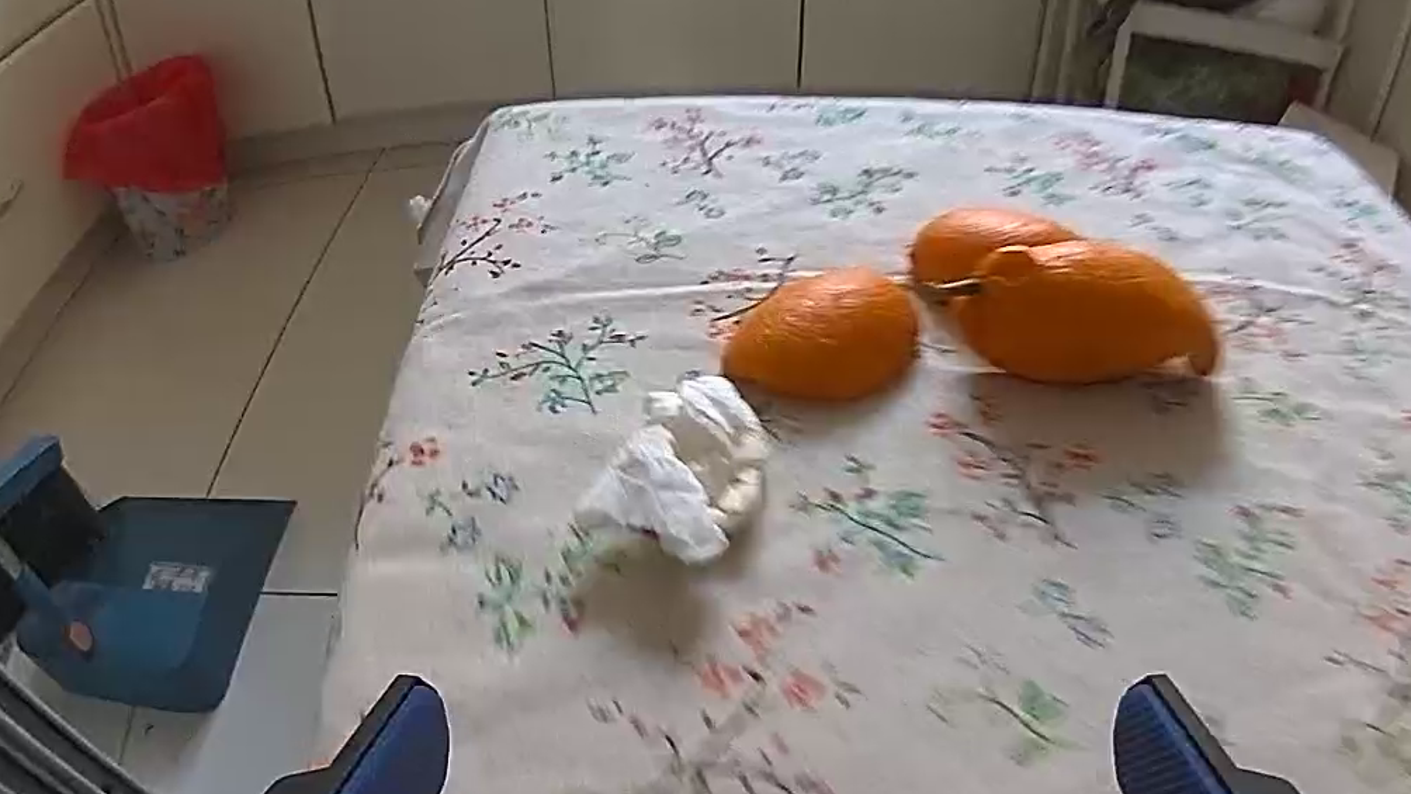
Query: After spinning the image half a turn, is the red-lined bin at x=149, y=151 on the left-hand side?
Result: No
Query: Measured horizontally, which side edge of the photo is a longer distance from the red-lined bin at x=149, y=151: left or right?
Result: Right
